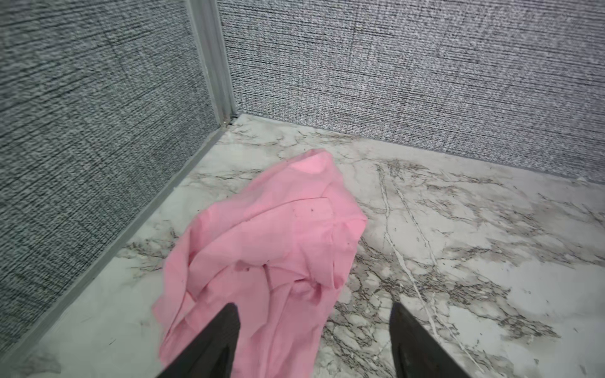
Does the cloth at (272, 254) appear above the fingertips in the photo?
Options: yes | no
yes
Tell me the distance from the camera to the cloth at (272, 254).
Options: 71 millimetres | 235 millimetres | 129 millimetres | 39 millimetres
235 millimetres
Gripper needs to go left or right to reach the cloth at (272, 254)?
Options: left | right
left
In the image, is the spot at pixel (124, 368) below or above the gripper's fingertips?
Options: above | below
below
